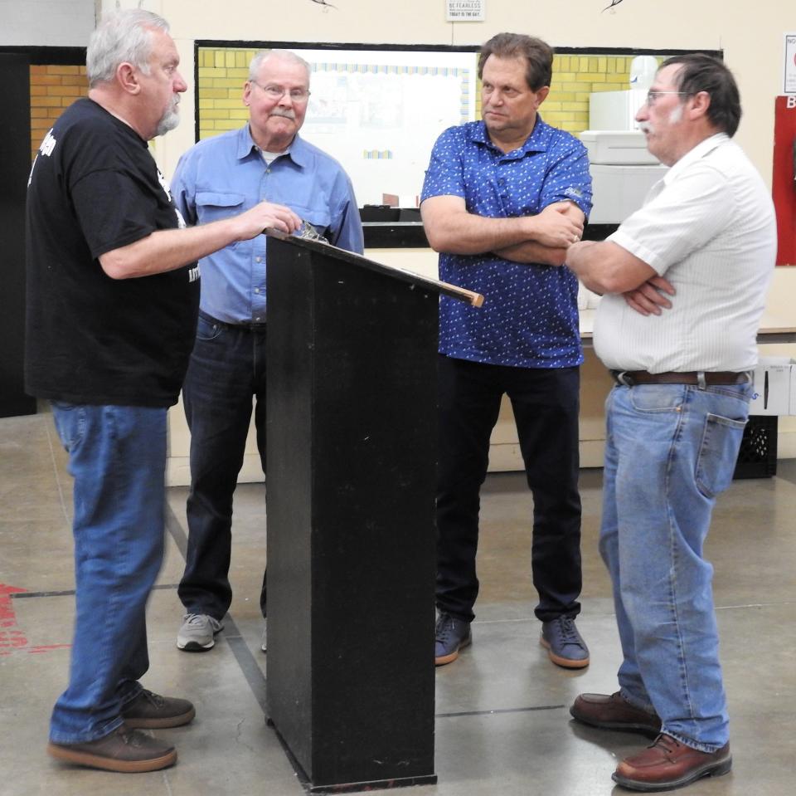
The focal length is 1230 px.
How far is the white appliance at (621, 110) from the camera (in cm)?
615.2
